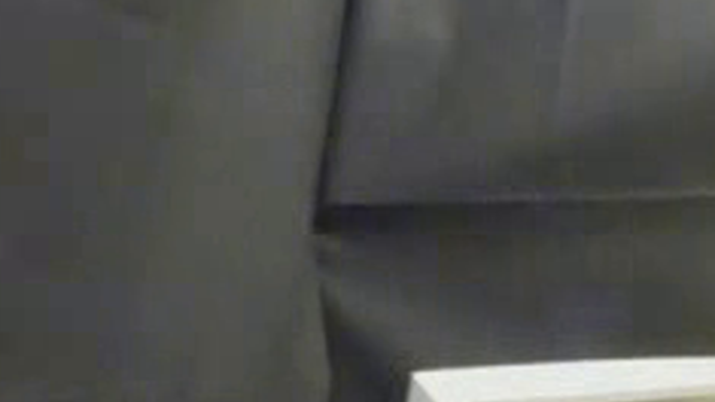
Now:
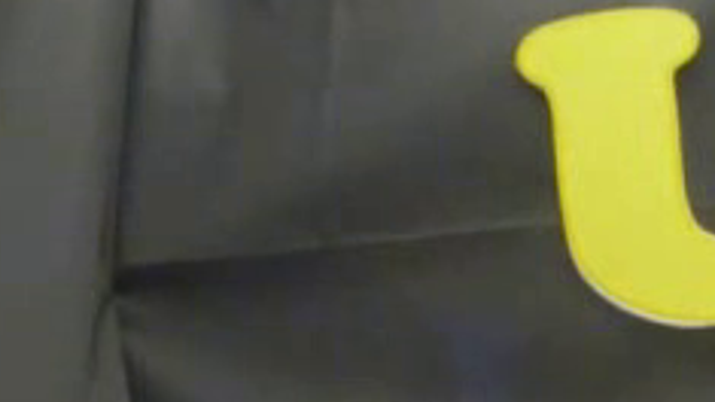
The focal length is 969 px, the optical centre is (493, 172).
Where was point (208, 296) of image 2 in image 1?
[417, 241]
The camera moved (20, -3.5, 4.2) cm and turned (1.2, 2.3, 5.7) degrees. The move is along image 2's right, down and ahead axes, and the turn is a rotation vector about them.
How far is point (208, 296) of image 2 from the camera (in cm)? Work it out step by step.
In image 1: (417, 241)
Lens distortion: too large to triangulate
Estimated depth ≈ 104.8 cm
